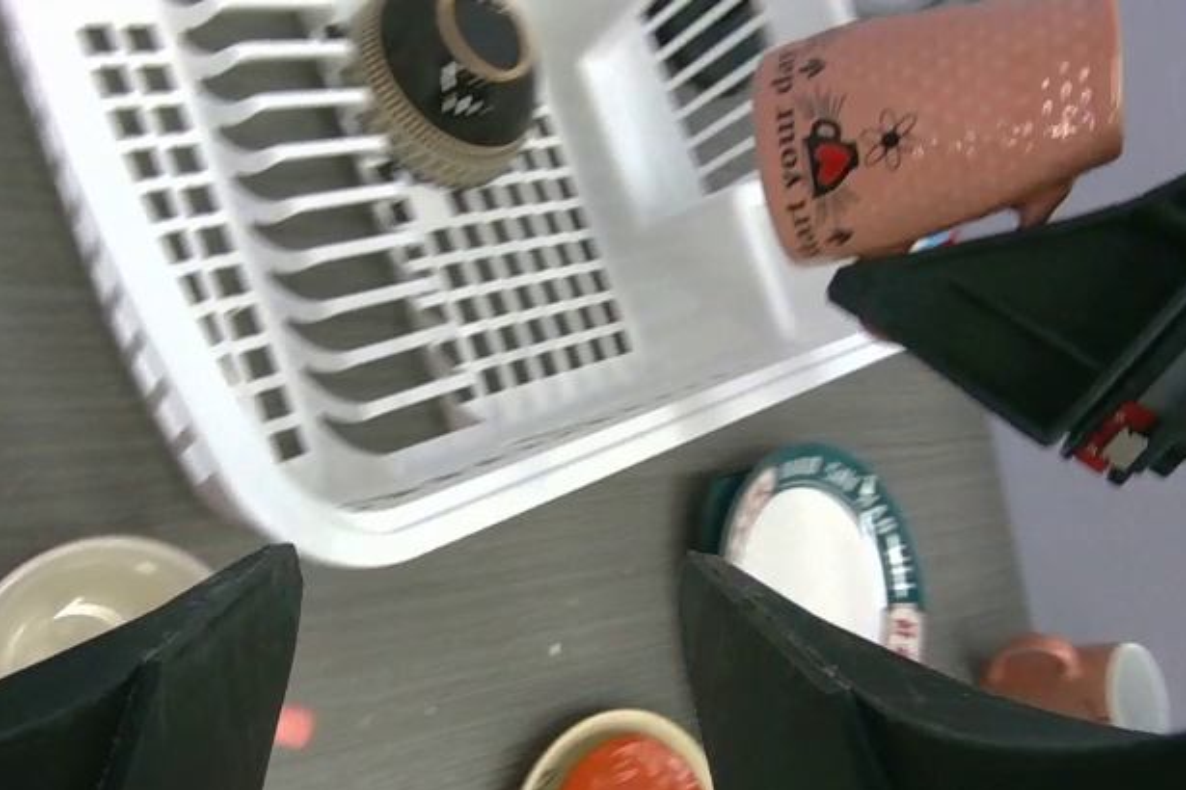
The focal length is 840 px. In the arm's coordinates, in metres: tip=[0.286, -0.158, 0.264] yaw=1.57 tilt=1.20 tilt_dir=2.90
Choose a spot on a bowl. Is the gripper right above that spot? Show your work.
Bowl: pixel (101, 579)
Spot straight below the gripper: (185, 633)
Gap right in the picture ≈ -0.044 m
Gap up in the picture ≈ 0.013 m
Picture right, in the arm's axes = (cos(yaw), sin(yaw)) = (cos(1.57), sin(1.57)) = (0.001, 1.000)
Picture up, in the arm's axes = (-sin(yaw), cos(yaw)) = (-1.000, 0.001)
Move = gap right · picture right + gap up · picture up = -0.044 · (0.001, 1.000) + 0.013 · (-1.000, 0.001) = (-0.013, -0.044) m
Target = tip + move = (0.286, -0.158) + (-0.013, -0.044) = (0.273, -0.202) m
Length of the move = √((-0.013)² + (-0.044)²) = 0.046 m
Lined up (within 0.02 m)? 0.046 ≥ 0.02, so no
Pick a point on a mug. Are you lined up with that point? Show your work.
Mug: pixel (936, 116)
Spot straight below the gripper: (185, 633)
Gap right in the picture ≈ 0.125 m
Gap up in the picture ≈ 0.126 m
Picture right, in the arm's axes = (cos(yaw), sin(yaw)) = (cos(1.57), sin(1.57)) = (0.001, 1.000)
Picture up, in the arm's axes = (-sin(yaw), cos(yaw)) = (-1.000, 0.001)
Move = gap right · picture right + gap up · picture up = 0.125 · (0.001, 1.000) + 0.126 · (-1.000, 0.001) = (-0.126, 0.125) m
Target = tip + move = (0.286, -0.158) + (-0.126, 0.125) = (0.160, -0.033) m
Length of the move = √((-0.126)² + 0.125²) = 0.177 m
Lined up (within 0.02 m)? 0.177 ≥ 0.02, so no
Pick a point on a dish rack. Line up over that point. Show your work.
Dish rack: pixel (419, 351)
Spot straight below the gripper: (185, 633)
Gap right in the picture ≈ 0.101 m
Gap up in the picture ≈ 0.146 m
Picture right, in the arm's axes = (cos(yaw), sin(yaw)) = (cos(1.57), sin(1.57)) = (0.001, 1.000)
Picture up, in the arm's axes = (-sin(yaw), cos(yaw)) = (-1.000, 0.001)
Move = gap right · picture right + gap up · picture up = 0.101 · (0.001, 1.000) + 0.146 · (-1.000, 0.001) = (-0.146, 0.101) m
Target = tip + move = (0.286, -0.158) + (-0.146, 0.101) = (0.140, -0.057) m
Length of the move = √((-0.146)² + 0.101²) = 0.178 m
Already lined up (within 0.02 m)? 0.178 ≥ 0.02, so no
